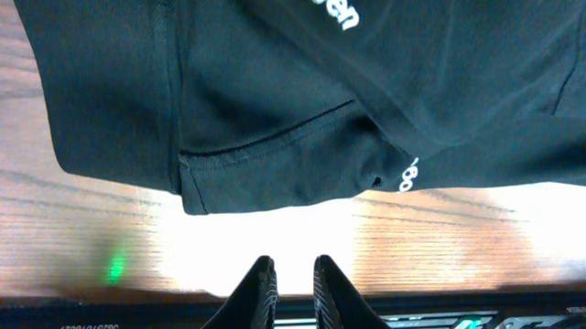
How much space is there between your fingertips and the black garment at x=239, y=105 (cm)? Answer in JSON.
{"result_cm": 8.3}

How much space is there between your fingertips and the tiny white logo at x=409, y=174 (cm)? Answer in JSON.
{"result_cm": 11.0}

